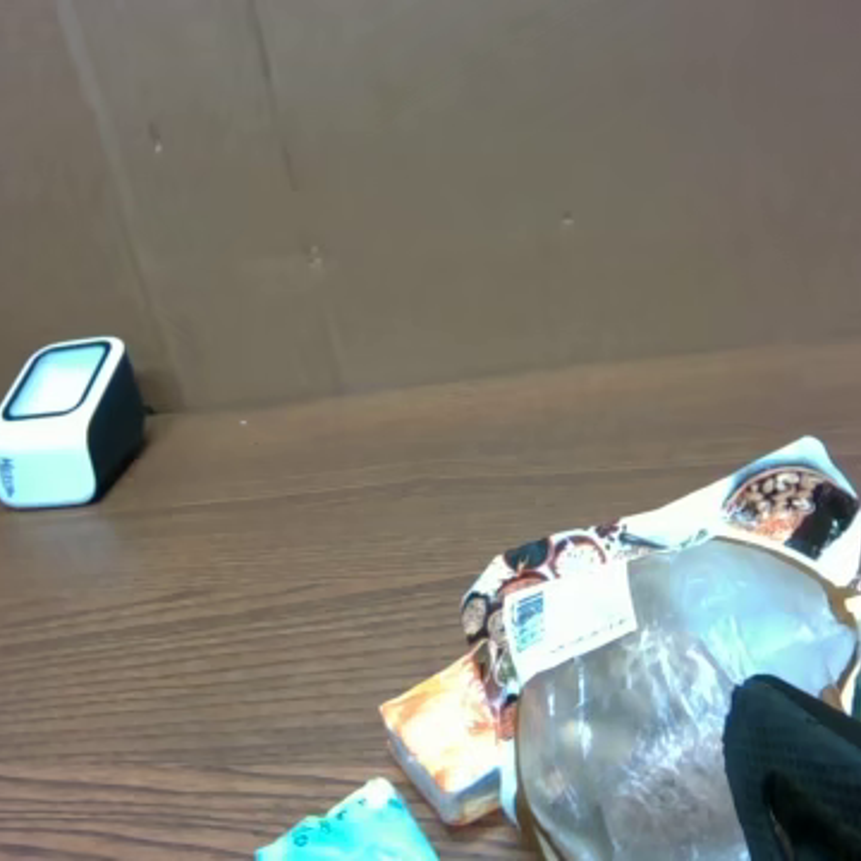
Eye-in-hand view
Judging by eye, the white label is 10.4 inches from the camera.
Measured end to end, the white label is approximately 1.8 inches.
